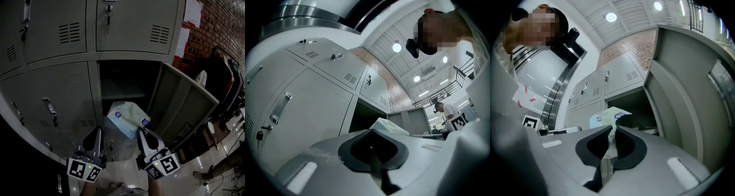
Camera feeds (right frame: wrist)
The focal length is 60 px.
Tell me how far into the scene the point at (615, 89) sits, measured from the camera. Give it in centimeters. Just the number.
35.0

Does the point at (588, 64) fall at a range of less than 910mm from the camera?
nope

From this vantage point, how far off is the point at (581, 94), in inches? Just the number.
21.5

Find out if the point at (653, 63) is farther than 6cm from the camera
yep

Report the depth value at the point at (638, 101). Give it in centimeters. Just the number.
37.4

